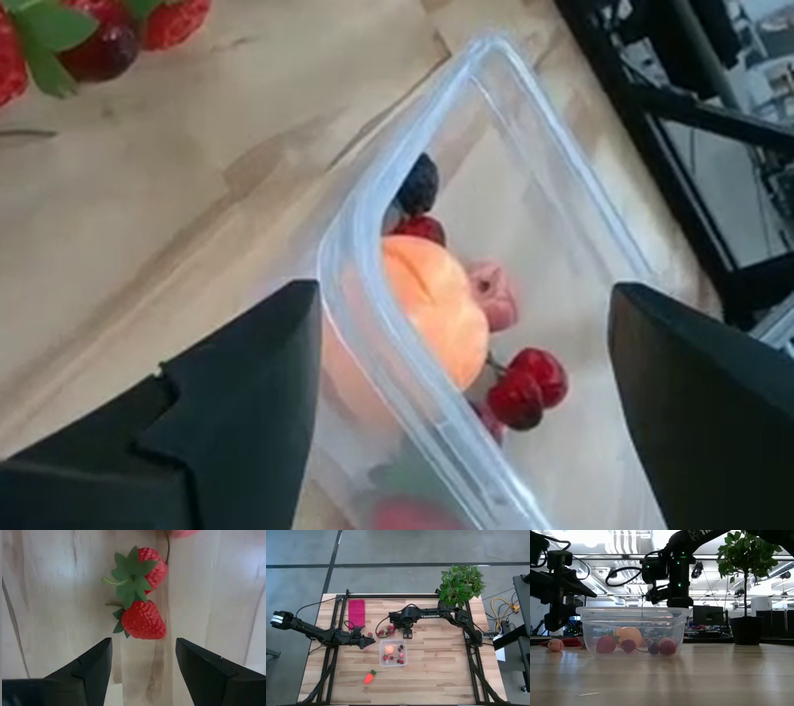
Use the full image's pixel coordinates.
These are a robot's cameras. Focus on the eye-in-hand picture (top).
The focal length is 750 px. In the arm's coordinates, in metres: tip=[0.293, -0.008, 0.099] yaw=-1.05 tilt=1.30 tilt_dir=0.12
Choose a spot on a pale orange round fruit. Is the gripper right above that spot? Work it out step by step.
Pale orange round fruit: pixel (429, 296)
Where the gripper would land: (51, 473)
Gap right in the image ~ 0.069 m
Gap up in the image ~ 0.062 m
Image right, in the arm's axes = (cos(yaw), sin(yaw)) = (cos(-1.05), sin(-1.05)) = (0.498, -0.867)
Image up, in the arm's axes = (-sin(yaw), cos(yaw)) = (0.867, 0.498)
Move = gap right * image right + gap up * image up = 0.069 * (0.498, -0.867) + 0.062 * (0.867, 0.498) = (0.088, -0.029) m
Target = tip + move = (0.293, -0.008) + (0.088, -0.029) = (0.381, -0.037) m
Distance to move = sqrt(0.088**2 + (-0.029)**2) = 0.093 m
Lined up (within 0.02 m)? 0.093 >= 0.02, so no
